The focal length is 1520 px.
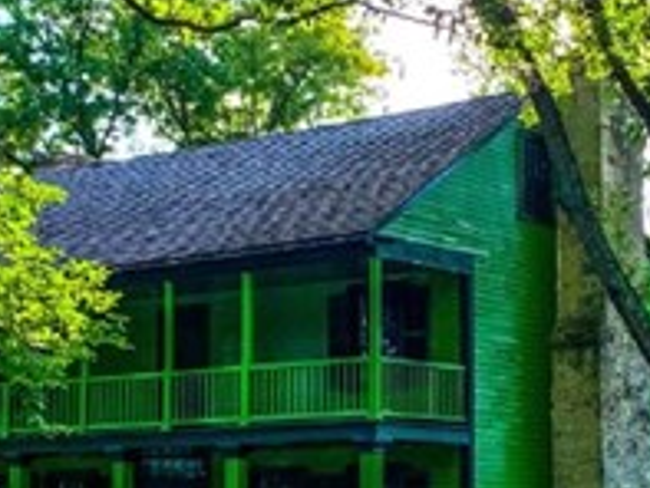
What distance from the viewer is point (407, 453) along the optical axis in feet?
74.8

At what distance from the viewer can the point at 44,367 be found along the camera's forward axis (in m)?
14.3

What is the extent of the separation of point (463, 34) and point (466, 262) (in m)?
6.99

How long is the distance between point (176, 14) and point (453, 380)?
10.9 meters

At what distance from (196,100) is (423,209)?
17747 mm

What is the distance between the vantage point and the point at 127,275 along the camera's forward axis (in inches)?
924

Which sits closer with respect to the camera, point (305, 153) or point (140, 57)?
point (305, 153)

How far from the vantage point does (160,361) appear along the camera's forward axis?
24800 millimetres

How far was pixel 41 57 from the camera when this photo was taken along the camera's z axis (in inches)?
1588

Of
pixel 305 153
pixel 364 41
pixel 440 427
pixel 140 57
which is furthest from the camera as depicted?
pixel 140 57

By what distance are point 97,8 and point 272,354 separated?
17.1 metres

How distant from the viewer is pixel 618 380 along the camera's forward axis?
23251mm

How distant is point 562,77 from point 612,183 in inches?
248

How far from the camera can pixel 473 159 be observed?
23332mm

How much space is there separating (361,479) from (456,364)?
2383 mm

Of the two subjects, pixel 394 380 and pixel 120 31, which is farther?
pixel 120 31

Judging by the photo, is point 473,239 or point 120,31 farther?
point 120,31

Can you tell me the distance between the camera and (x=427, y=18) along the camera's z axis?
1562 cm

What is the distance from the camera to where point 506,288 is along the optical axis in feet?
77.4

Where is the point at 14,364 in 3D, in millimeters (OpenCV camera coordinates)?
(-2852, 1103, 13812)

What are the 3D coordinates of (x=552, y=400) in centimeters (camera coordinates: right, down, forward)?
(351, 243, 2361)

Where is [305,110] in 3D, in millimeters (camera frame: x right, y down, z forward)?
(-530, -3386, 39395)

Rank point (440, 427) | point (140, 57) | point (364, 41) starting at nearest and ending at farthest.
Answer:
point (364, 41) → point (440, 427) → point (140, 57)
